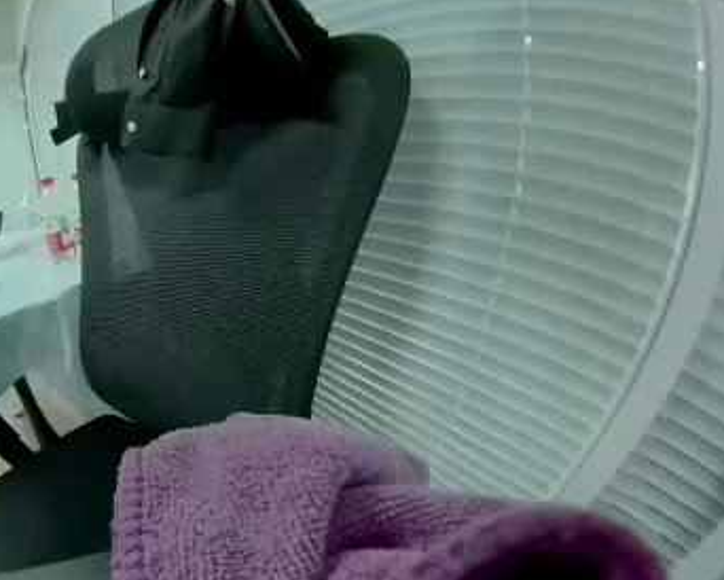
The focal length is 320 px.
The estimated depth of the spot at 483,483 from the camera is 39.5 cm.
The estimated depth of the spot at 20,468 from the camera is 27.6 cm.
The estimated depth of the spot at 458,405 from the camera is 40.9 cm.
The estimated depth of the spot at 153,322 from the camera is 38.7 cm.
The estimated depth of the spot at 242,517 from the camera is 5.3 cm.
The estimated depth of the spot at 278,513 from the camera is 5.6 cm.
